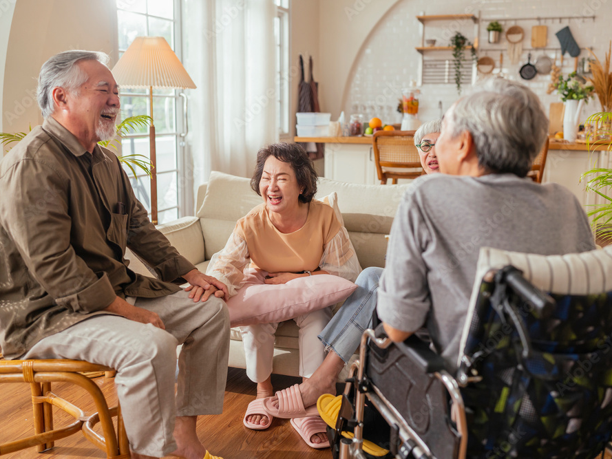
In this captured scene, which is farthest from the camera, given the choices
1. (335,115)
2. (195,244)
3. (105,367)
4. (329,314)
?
(335,115)

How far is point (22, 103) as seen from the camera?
286 centimetres

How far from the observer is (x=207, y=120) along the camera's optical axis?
4307 millimetres

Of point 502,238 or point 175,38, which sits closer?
point 502,238

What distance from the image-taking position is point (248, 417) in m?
2.08

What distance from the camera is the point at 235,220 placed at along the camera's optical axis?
9.66 feet

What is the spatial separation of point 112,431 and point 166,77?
200cm

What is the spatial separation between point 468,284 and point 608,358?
292 millimetres

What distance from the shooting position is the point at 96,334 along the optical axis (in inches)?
59.7

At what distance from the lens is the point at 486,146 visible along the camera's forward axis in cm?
113

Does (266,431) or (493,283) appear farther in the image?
(266,431)

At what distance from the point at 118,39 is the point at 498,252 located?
3188 mm

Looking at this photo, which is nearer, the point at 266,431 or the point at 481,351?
the point at 481,351

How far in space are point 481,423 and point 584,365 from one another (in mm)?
218

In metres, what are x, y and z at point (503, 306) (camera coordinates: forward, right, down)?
(0.97, 0.34, 0.13)

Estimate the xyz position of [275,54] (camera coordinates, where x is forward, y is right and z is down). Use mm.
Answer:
(5293, -286, -1659)

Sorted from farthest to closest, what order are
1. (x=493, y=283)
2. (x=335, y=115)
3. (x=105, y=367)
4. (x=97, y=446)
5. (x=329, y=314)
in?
(x=335, y=115)
(x=329, y=314)
(x=97, y=446)
(x=105, y=367)
(x=493, y=283)

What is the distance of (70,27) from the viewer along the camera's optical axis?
3119mm

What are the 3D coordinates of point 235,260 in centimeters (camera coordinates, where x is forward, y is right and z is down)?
(219, -27, 12)

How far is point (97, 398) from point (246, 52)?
13.1ft

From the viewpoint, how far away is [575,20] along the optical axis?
19.8 ft

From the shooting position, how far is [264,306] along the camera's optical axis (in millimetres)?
1995

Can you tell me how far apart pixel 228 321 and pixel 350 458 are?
0.61 meters
